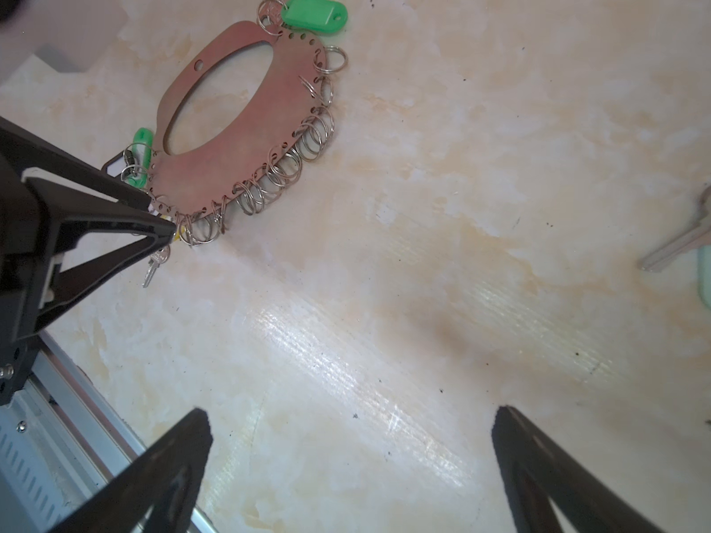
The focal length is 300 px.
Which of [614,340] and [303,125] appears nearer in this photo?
[614,340]

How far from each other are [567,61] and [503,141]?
0.162 feet

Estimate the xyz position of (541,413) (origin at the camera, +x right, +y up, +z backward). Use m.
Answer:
(0.095, -0.070, -0.157)

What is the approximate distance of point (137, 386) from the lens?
0.791ft

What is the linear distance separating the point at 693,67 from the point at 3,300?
311 mm

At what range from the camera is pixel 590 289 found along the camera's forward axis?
152mm

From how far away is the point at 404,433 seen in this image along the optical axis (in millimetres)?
178

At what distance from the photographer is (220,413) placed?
0.710ft

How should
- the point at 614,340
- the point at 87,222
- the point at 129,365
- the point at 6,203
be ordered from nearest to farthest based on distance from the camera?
the point at 6,203, the point at 87,222, the point at 614,340, the point at 129,365

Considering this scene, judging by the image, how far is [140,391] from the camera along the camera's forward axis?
0.240 m

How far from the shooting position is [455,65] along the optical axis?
17.4 centimetres

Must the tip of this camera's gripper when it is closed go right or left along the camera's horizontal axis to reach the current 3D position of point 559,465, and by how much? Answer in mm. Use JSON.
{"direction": "right", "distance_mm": 49}

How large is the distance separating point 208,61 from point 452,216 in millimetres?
220

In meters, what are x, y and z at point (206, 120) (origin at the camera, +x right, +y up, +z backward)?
(-0.117, 0.108, -0.229)

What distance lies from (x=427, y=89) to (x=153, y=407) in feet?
0.957

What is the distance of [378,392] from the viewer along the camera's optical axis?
18.3 centimetres

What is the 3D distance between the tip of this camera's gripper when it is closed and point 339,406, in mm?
100

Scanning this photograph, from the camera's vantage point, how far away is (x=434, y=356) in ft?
0.569

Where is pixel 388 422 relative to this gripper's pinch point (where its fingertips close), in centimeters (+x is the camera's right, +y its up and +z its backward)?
(2.2, -3.9, -8.4)

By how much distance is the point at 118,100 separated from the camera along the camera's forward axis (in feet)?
0.854

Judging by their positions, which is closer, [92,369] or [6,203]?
[6,203]

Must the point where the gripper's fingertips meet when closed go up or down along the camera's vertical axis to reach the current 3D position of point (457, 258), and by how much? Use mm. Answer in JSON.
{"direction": "up", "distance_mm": 51}

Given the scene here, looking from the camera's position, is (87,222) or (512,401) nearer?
(87,222)

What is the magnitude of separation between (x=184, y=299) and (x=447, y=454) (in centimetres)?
20.5

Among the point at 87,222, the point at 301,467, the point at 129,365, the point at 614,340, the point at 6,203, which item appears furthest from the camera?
the point at 129,365

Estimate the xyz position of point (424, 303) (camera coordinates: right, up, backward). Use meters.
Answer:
(0.040, -0.020, -0.176)

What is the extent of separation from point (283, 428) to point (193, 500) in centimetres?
11.2
